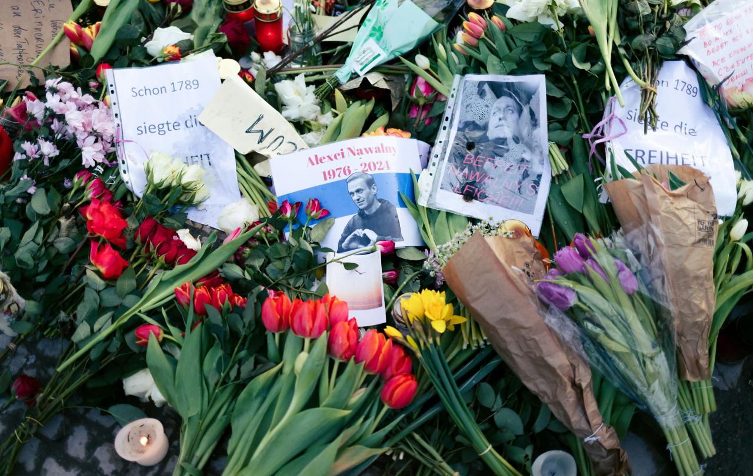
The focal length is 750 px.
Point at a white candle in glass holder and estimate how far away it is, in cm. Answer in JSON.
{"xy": [142, 442], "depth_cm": 107.7}
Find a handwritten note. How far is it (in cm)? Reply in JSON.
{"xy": [249, 121], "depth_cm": 137.9}
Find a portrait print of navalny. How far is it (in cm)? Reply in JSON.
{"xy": [497, 144], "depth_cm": 131.0}
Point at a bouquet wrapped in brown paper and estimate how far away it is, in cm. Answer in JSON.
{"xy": [680, 267], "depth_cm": 104.2}
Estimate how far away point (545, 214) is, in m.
1.299
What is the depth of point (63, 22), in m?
1.437
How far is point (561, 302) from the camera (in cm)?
101.8
